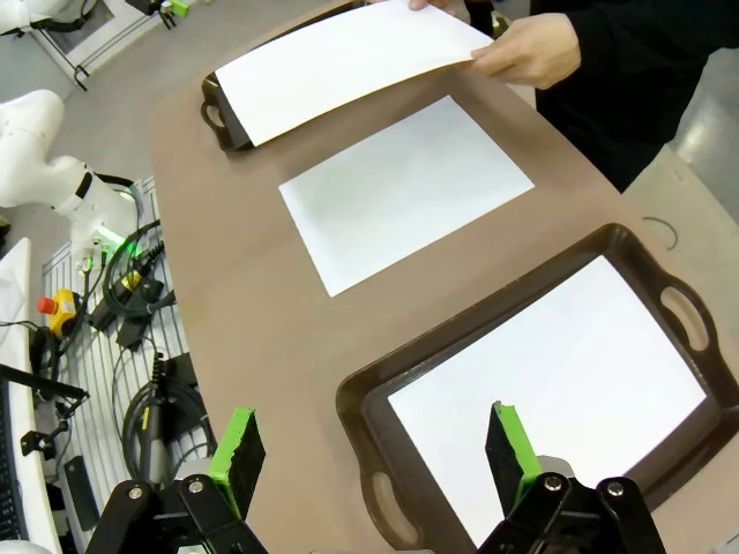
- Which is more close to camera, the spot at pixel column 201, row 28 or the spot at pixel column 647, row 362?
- The spot at pixel column 647, row 362 is nearer the lens.
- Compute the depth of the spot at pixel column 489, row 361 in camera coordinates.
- Maybe 42.5cm.
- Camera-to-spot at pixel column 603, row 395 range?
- The depth is 37.9cm.
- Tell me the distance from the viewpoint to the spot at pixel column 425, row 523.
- That's 37.3cm.
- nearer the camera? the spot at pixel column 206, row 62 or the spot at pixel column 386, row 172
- It's the spot at pixel column 386, row 172.
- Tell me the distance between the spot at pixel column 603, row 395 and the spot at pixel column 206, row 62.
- ~315.5cm
